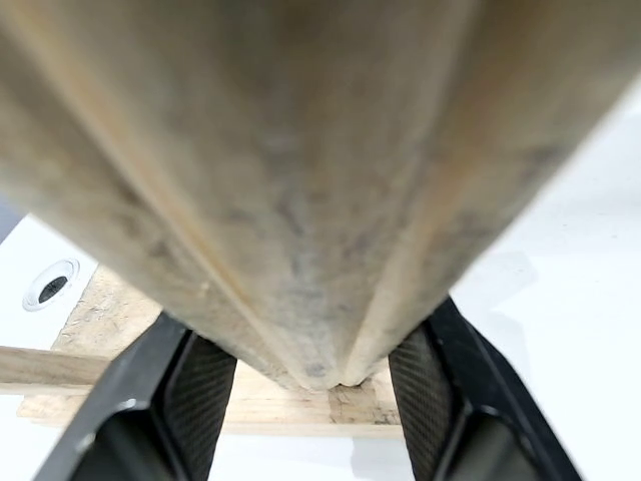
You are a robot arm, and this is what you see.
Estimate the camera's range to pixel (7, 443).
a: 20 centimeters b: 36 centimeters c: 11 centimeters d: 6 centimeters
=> a
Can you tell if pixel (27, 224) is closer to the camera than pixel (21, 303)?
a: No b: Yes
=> a
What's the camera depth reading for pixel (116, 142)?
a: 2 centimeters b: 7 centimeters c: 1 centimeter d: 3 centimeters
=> d
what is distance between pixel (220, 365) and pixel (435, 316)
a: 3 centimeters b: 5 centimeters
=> b
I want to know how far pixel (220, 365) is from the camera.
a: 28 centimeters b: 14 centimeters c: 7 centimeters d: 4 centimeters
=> c
